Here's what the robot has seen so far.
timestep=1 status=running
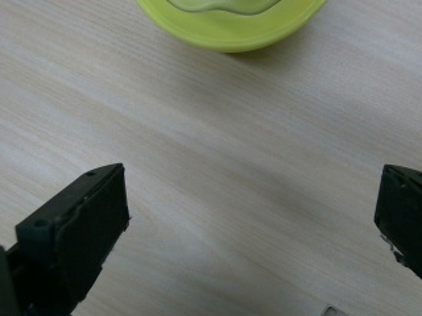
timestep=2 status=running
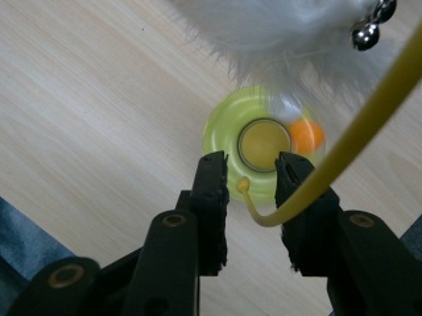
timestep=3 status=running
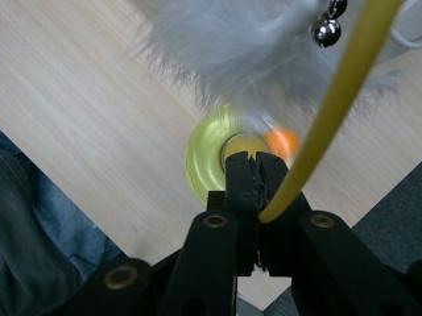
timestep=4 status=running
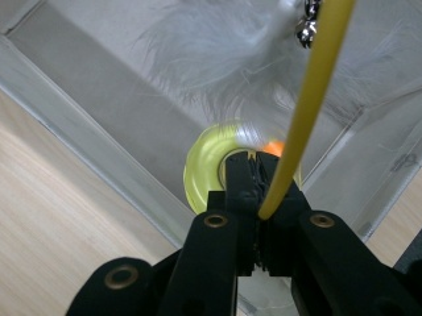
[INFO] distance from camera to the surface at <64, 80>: 16 inches
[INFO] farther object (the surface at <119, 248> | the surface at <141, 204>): The surface at <119, 248>
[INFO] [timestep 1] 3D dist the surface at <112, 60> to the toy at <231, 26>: 3 inches
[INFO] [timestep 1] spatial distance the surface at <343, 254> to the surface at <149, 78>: 5 inches
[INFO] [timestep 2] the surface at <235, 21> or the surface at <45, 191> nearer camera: The surface at <235, 21>
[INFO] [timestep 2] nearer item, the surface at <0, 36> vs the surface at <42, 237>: The surface at <0, 36>
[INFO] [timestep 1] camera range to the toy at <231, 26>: 4 inches
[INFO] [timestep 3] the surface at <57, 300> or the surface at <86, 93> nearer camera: The surface at <86, 93>
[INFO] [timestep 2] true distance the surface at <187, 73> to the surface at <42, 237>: 9 inches
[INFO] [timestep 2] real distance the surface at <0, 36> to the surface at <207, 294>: 12 inches
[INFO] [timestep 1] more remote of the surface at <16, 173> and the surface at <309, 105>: The surface at <16, 173>
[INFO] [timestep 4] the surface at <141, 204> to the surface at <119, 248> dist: 8 inches
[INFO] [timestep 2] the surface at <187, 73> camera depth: 10 inches
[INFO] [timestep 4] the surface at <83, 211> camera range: 15 inches
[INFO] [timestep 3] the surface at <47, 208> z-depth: 17 inches
